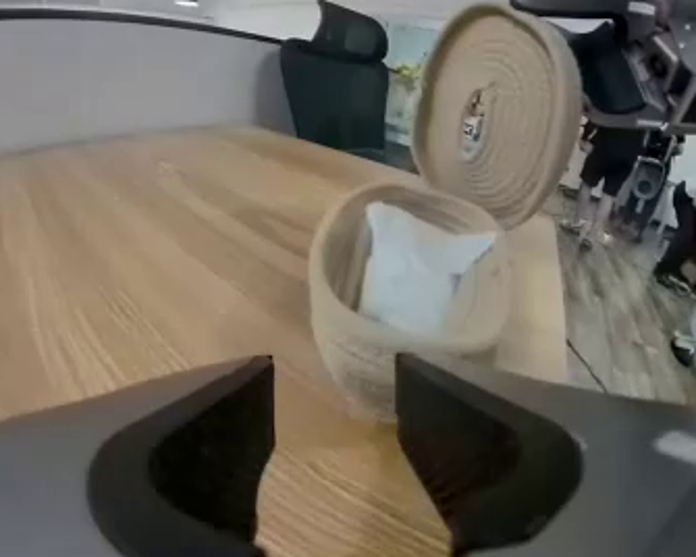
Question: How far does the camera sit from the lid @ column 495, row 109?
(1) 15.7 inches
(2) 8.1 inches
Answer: (2) 8.1 inches

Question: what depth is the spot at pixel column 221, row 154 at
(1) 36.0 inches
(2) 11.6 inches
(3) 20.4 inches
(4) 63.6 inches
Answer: (3) 20.4 inches

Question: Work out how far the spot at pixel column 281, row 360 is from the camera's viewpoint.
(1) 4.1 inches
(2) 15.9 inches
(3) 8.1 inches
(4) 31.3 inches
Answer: (3) 8.1 inches

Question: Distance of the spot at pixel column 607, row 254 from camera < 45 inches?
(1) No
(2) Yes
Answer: (1) No

